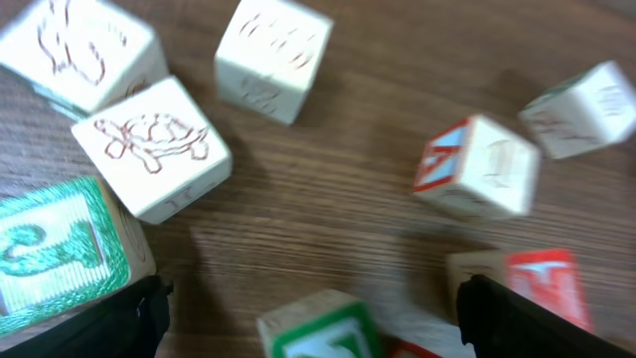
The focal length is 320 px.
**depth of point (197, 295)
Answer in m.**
Roughly 0.108 m.

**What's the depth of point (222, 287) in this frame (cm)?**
Roughly 11.1 cm.

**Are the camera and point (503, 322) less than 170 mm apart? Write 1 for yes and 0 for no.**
1

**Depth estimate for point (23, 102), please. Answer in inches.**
Roughly 4.2 in.

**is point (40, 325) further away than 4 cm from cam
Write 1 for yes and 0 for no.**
1

